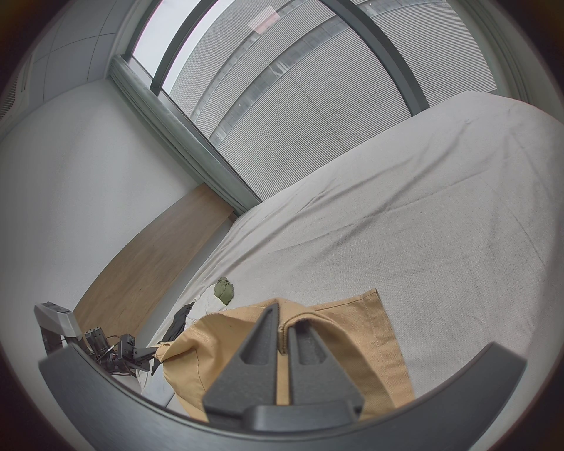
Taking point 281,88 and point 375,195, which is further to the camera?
point 281,88

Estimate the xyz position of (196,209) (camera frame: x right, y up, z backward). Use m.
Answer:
(-0.688, 0.137, -1.128)

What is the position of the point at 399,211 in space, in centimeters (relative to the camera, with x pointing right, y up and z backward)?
(22.8, 2.9, -24.7)

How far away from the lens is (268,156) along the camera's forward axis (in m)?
1.076

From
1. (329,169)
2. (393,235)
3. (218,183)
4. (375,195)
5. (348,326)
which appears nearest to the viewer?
(348,326)

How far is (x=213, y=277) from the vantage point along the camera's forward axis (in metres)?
0.663

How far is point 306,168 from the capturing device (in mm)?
1031

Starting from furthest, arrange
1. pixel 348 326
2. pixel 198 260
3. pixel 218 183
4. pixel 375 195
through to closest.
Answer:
pixel 218 183 → pixel 198 260 → pixel 375 195 → pixel 348 326

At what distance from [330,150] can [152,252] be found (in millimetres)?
1337

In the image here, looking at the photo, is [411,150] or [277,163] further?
[277,163]

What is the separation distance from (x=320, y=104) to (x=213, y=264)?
3.739 ft

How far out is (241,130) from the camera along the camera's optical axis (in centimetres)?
100.9

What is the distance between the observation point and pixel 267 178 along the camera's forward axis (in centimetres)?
118.6

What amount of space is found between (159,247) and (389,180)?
1226mm

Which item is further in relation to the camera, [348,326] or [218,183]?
[218,183]

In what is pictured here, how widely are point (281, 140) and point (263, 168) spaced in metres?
0.264

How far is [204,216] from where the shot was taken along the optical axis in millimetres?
1155

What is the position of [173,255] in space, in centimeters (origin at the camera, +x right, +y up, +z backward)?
(-72.8, -19.5, -88.8)

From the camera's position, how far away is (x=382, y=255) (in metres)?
0.216

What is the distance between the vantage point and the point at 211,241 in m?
1.167

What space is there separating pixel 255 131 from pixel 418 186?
1.069 meters

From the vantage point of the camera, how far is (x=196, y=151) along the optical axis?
103.8 cm

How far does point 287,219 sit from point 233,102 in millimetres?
1000
